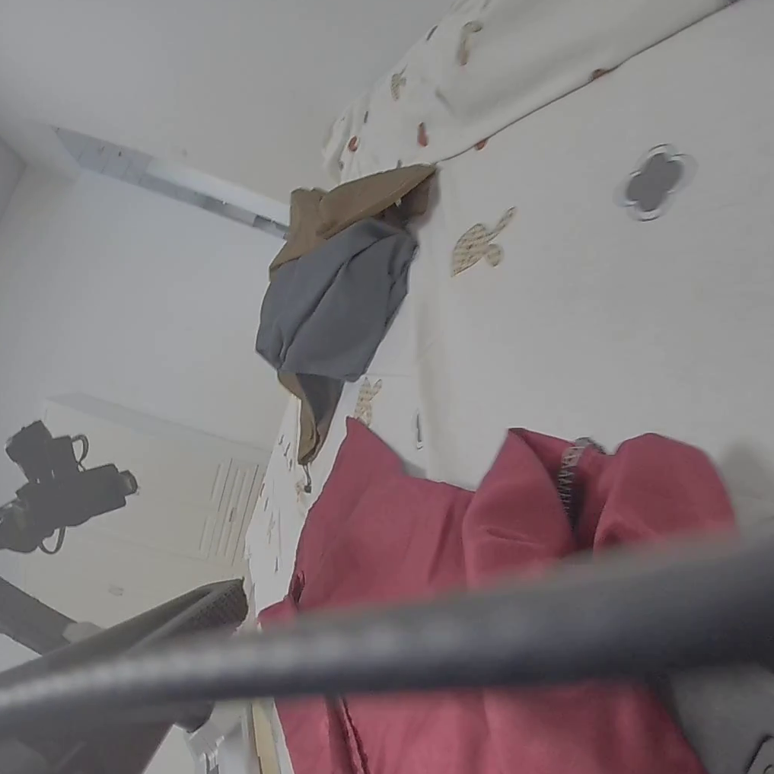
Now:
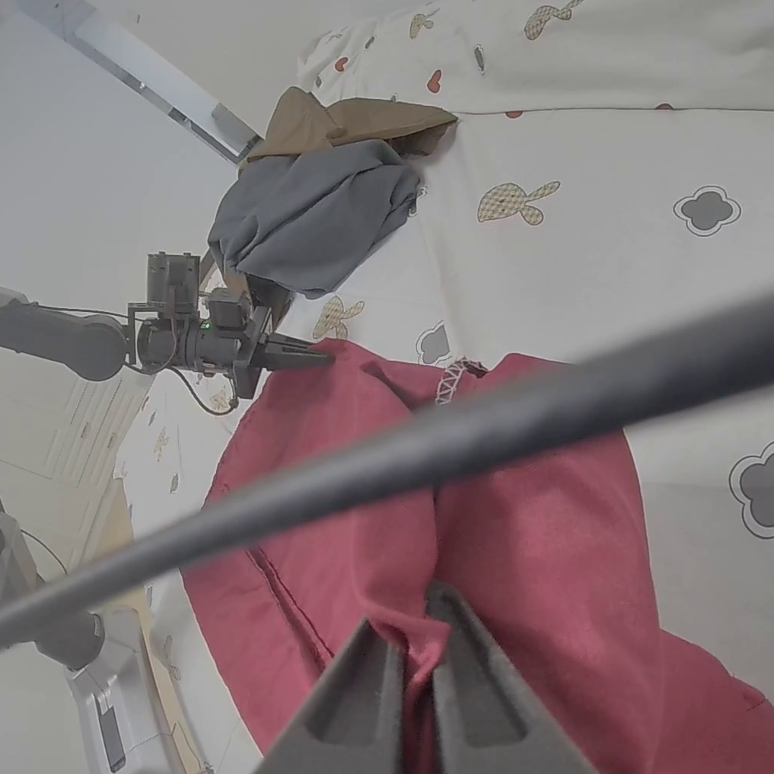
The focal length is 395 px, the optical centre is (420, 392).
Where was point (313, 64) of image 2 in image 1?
[333, 150]
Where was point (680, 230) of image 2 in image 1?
[625, 222]
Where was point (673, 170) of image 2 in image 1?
[615, 146]
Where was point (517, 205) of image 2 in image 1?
[482, 247]
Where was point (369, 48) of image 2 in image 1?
[367, 121]
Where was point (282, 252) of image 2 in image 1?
[310, 348]
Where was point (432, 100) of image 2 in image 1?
[422, 155]
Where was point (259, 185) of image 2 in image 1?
[279, 292]
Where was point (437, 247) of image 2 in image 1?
[426, 313]
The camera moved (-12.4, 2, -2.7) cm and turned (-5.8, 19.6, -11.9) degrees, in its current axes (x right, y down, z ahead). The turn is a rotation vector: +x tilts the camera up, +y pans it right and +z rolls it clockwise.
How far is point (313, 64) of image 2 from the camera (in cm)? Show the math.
In image 1: (333, 150)
Lens distortion: too large to triangulate
Depth ≈ 85.7 cm
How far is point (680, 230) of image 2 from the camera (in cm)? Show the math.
In image 1: (625, 222)
Lens distortion: too large to triangulate
Depth ≈ 24.0 cm
